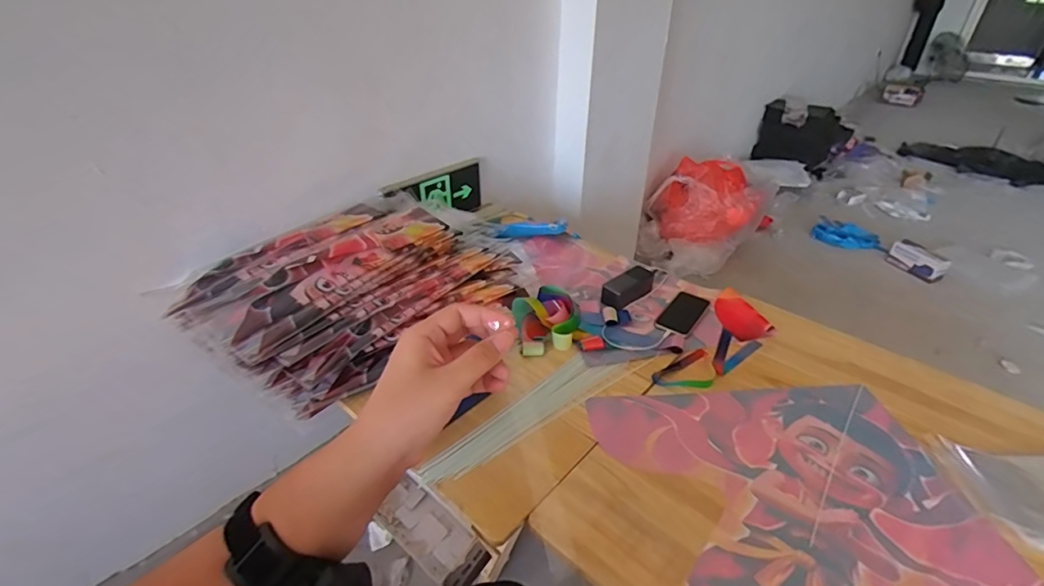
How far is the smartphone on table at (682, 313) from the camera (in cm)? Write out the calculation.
Edge pixels: (654, 324), (710, 302)
True size ≈ 13.0 cm
Apparent size = sqrt((710 - 654)^2 + (324 - 302)^2) = 60 px
Focal length ≈ 490 px
Distance from the camera = focal length * true size / apparent size = 490 * 13.0 / 60 = 106.2 cm
